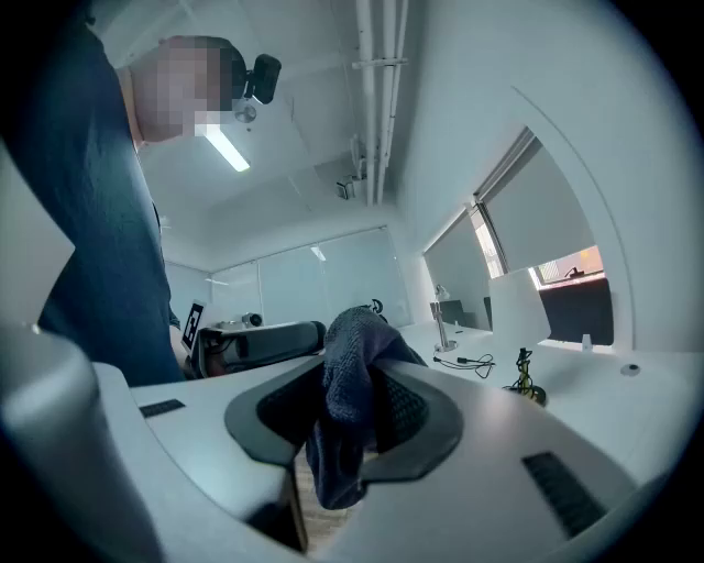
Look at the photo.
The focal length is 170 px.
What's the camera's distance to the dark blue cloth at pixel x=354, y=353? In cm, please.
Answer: approx. 8 cm
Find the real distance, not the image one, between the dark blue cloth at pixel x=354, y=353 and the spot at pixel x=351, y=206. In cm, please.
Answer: approx. 312 cm
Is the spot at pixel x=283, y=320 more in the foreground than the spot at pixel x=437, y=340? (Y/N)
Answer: N
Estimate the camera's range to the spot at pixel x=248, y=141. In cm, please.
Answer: approx. 188 cm
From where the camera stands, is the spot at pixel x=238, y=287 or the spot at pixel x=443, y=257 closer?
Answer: the spot at pixel x=443, y=257
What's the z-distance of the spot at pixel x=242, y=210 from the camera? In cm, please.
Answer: approx. 309 cm
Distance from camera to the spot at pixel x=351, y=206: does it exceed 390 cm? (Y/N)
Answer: N
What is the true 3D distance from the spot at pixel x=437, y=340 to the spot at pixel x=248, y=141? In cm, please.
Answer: approx. 358 cm
